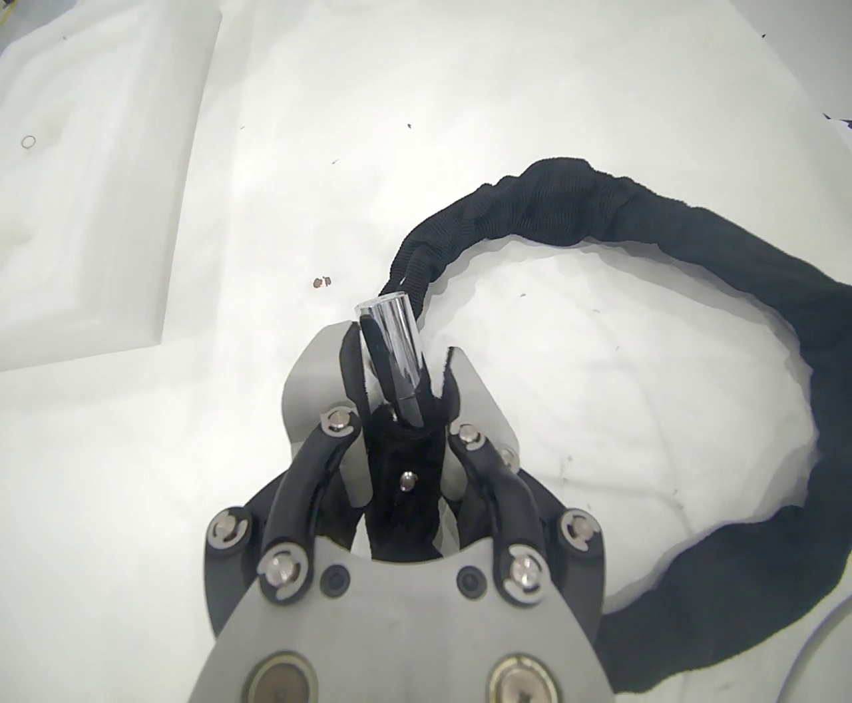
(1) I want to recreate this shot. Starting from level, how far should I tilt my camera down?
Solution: roughly 73°
